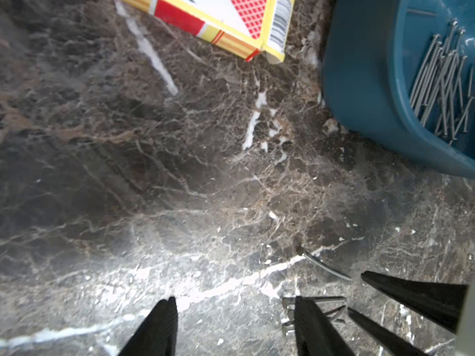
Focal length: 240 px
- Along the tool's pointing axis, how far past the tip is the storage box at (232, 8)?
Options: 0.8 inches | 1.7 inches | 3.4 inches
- 3.4 inches
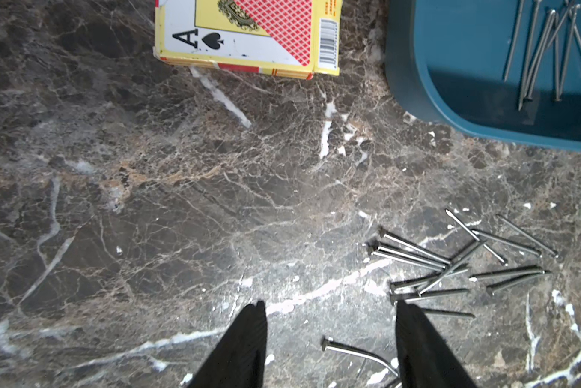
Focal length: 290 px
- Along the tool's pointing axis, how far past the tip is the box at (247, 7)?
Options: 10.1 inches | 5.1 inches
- 5.1 inches
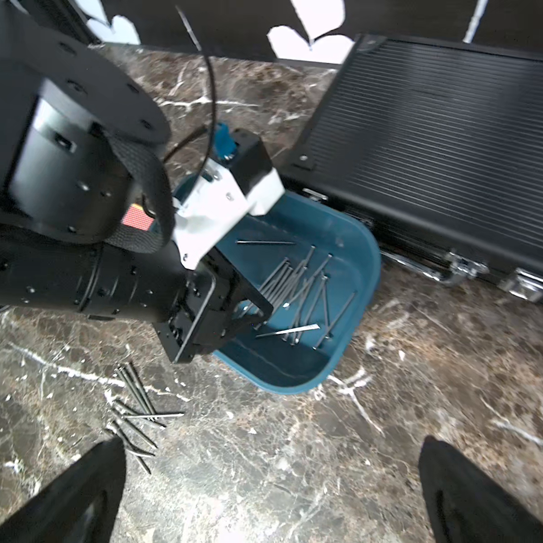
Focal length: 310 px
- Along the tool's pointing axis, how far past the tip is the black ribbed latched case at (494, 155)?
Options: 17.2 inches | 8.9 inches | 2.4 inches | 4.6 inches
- 8.9 inches
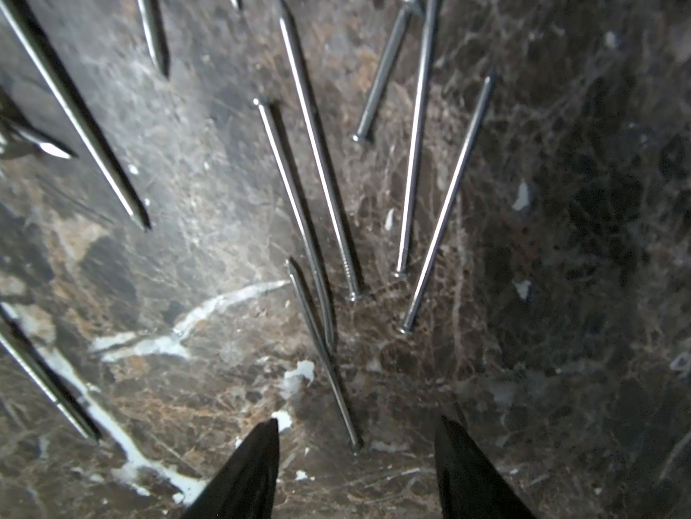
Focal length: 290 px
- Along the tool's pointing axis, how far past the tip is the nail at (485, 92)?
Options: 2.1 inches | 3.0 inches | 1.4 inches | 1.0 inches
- 1.0 inches
